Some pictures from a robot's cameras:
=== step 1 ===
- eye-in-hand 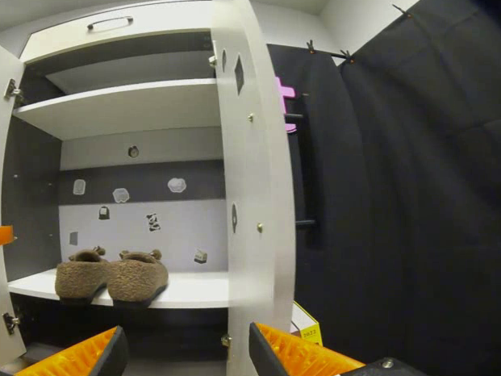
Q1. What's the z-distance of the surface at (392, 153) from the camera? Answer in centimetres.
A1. 82.0

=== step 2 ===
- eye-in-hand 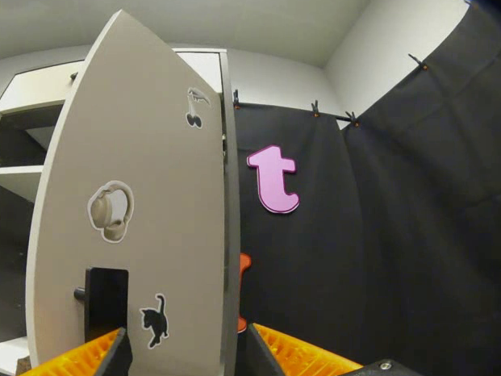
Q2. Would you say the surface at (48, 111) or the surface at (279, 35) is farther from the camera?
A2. surface at (279, 35)

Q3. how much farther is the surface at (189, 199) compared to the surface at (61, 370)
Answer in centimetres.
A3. 22.7

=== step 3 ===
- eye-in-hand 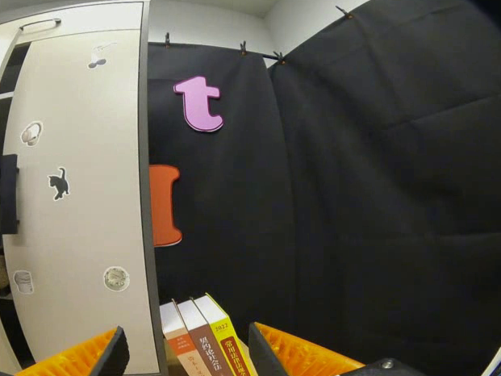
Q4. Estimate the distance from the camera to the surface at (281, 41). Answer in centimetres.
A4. 158.8

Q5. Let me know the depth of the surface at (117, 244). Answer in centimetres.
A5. 36.7

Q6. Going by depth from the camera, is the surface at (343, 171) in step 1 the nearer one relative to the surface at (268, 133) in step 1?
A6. No

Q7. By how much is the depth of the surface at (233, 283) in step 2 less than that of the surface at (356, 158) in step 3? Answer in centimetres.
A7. 44.6

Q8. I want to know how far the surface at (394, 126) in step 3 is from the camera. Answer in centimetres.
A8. 64.9

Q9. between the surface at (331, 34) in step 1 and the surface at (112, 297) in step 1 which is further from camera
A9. surface at (331, 34) in step 1

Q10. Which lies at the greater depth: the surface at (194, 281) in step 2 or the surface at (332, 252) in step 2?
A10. surface at (332, 252) in step 2

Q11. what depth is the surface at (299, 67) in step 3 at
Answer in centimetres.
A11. 97.6

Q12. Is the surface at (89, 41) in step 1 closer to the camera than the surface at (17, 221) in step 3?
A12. No

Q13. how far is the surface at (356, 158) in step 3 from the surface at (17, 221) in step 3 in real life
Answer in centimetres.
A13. 87.9

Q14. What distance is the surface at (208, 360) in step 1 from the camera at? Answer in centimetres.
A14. 43.9

